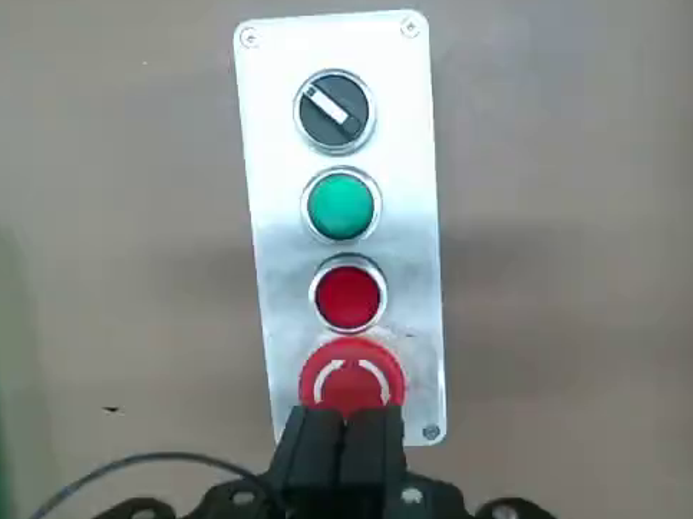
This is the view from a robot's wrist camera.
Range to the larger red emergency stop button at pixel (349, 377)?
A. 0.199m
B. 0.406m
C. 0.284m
A
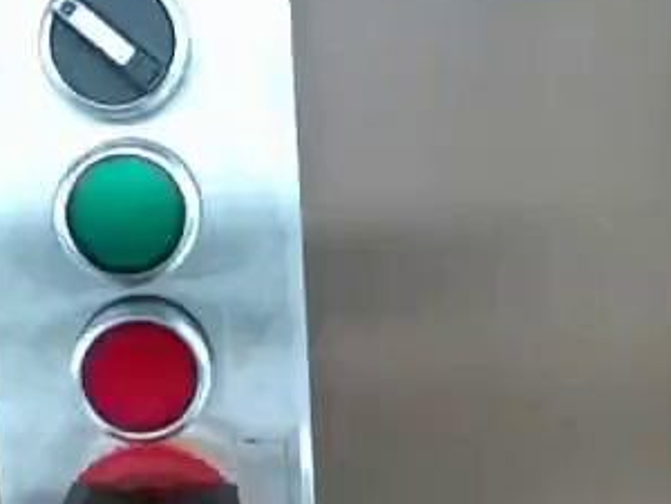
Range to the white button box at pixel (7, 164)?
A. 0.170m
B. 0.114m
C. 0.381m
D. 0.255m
A
